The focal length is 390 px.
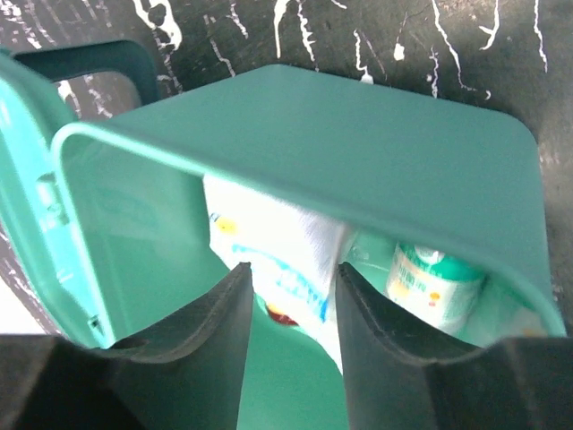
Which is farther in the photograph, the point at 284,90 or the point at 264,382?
the point at 264,382

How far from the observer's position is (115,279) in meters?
0.17

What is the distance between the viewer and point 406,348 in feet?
0.22

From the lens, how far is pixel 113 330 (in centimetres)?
18.2

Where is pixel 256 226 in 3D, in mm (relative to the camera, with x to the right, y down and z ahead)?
(-14, 5, 185)

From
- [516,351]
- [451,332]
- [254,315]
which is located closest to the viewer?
[516,351]

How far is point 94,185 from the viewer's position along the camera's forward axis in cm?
14.5

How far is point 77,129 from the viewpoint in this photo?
119mm

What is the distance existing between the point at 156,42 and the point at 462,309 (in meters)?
0.23

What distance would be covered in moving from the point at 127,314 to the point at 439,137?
0.16m

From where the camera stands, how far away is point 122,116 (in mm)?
126

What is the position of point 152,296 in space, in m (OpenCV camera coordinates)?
(-0.067, 0.041, 0.196)

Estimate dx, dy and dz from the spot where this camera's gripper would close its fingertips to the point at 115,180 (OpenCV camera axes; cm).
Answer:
(-6.9, -3.4, 0.3)

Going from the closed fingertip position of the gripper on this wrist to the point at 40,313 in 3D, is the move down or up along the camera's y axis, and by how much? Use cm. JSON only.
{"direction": "down", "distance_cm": 13.6}

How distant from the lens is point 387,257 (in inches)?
9.25

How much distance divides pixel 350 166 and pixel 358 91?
77 mm

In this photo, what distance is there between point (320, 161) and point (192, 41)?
0.16 meters

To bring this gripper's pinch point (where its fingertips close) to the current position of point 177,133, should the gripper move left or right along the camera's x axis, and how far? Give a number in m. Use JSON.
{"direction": "left", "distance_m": 0.035}

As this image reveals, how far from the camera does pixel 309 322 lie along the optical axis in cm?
19.4

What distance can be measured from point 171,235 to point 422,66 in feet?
0.47

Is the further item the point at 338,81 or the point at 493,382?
the point at 338,81

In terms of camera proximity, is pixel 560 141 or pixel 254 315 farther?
pixel 254 315

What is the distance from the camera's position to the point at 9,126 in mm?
246

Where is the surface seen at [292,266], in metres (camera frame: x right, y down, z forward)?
(0.003, 0.024, 0.184)

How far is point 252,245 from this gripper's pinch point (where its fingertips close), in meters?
0.05

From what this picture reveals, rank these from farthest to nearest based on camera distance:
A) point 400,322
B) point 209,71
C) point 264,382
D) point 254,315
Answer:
1. point 254,315
2. point 264,382
3. point 209,71
4. point 400,322

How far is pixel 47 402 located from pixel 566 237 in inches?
8.47
